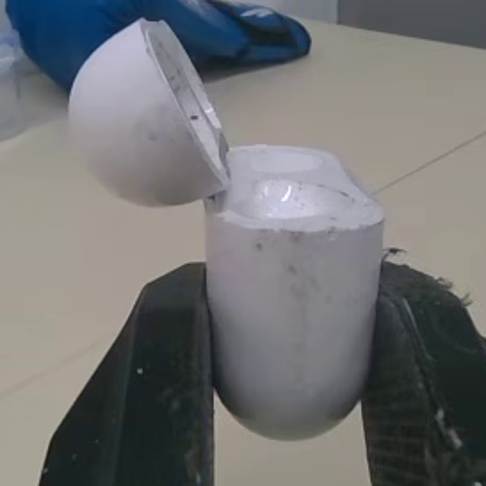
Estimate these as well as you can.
Q: Locate an earbud case with one point.
A: [294, 308]
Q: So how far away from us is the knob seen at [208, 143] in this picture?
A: Not in the image
